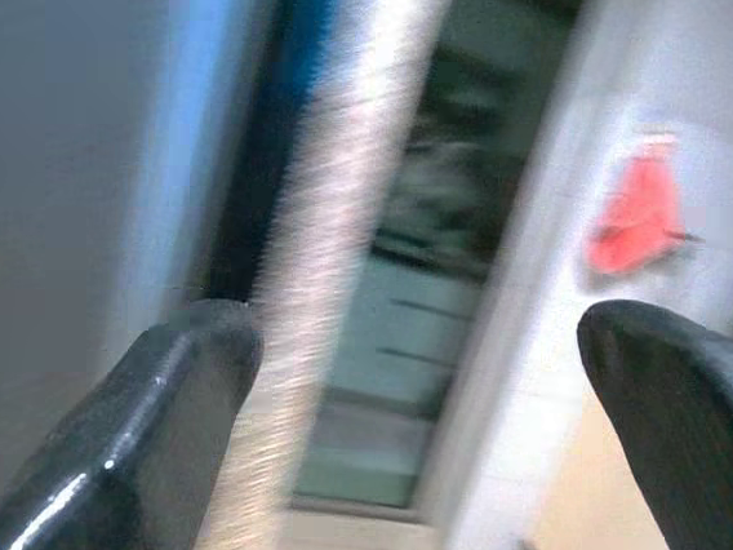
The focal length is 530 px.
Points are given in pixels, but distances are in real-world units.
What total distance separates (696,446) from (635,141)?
1.081m

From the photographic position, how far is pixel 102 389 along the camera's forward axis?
0.068 meters

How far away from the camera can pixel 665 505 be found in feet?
0.241

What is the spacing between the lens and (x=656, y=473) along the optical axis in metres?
0.077

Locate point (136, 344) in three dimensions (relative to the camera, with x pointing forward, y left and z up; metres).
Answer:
(0.076, 0.033, -0.010)

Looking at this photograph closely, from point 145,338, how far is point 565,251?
1067 millimetres

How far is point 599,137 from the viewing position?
39.49 inches

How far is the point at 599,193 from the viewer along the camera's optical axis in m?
1.020

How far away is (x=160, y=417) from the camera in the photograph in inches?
2.53

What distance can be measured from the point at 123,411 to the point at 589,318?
8.0 centimetres

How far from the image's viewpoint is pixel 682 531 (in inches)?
2.74

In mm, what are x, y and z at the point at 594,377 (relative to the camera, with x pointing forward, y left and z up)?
(97, -43, -19)

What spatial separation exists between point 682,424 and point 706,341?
0.48 inches

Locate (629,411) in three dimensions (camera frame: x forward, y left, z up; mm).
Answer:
(85, -44, -23)

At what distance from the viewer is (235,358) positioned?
0.281 feet

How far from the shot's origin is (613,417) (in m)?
0.091
